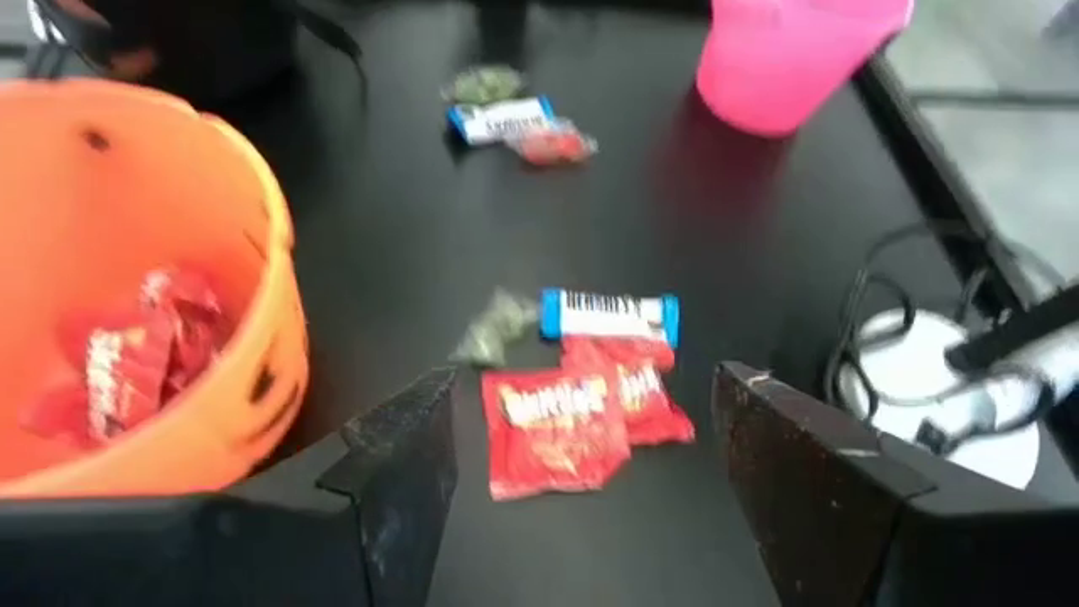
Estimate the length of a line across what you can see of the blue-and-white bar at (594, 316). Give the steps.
True size ≈ 9.5 cm
Opposite edges: (539, 313), (680, 323)
Apparent size = √((680 - 539)² + (323 - 313)²) = 141 px
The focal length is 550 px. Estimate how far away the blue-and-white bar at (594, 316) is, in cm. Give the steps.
Distance = focal length · true size / apparent size = 550 · 9.5 / 141 = 37.1 cm
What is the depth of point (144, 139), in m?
0.245
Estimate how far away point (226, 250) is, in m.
0.293
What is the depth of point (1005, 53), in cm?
228.6
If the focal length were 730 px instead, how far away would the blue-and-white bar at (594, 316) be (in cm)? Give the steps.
Distance = focal length · true size / apparent size = 730 · 9.5 / 141 = 49.2 cm
